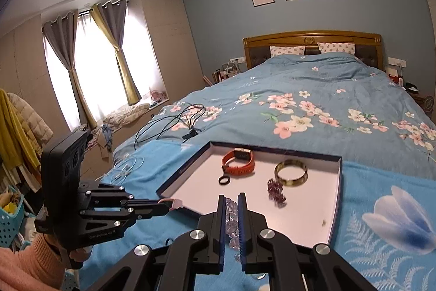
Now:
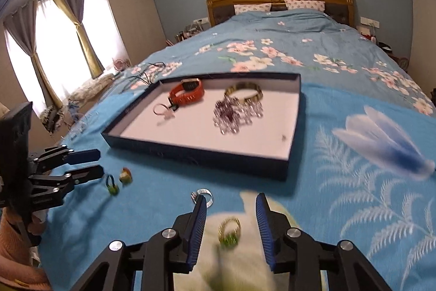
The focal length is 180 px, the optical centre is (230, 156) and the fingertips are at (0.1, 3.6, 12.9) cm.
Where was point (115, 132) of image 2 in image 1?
[168, 192]
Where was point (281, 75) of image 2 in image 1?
[325, 156]
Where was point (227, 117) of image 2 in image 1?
[278, 199]
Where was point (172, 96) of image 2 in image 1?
[226, 166]
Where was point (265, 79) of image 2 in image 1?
[311, 159]
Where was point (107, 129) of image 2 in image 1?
[161, 189]
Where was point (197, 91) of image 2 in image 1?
[250, 165]
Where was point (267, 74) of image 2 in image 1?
[313, 154]
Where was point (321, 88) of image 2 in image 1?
[358, 168]
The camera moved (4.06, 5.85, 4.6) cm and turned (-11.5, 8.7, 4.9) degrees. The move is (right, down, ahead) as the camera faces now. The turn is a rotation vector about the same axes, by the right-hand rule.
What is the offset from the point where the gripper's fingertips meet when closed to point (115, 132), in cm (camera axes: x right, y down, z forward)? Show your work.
Same point in image 1: (168, 192)
Lens distortion: too large to triangulate
Estimated depth ≈ 27.6 cm
Right of the camera ≈ -20.9 cm
Down from the camera ≈ -4.3 cm
From the fingertips = (right, down, depth) - fingertips = (-20.9, -4.3, 27.6) - (0.1, 3.6, 12.9) = (-21.0, -7.9, 14.7) cm
Would the fingertips close on that exact spot? no
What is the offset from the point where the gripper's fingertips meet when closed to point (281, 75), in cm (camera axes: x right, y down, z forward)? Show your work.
Same point in image 1: (325, 156)
Lens distortion: too large to triangulate
Estimated depth ≈ 26.5 cm
Right of the camera ≈ 8.4 cm
Down from the camera ≈ -13.1 cm
From the fingertips = (right, down, depth) - fingertips = (8.4, -13.1, 26.5) - (0.1, 3.6, 12.9) = (8.3, -16.7, 13.6) cm
Would the fingertips close on that exact spot? no
